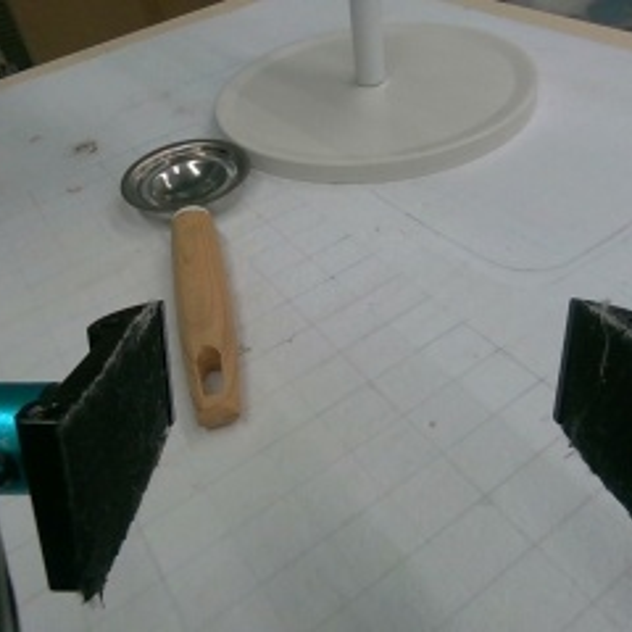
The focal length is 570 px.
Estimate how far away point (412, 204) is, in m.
0.292
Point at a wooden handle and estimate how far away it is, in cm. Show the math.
Location: (206, 325)
Edges: (177, 321), (229, 313)
Size in pixels = √((229 - 177)² + (321 - 313)²) = 53 px
True size ≈ 2.2 cm
Depth = focal length × true size / size in pixels = 570 × 2.2 / 53 = 23.7 cm
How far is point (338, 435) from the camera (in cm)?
20.1
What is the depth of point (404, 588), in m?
0.162
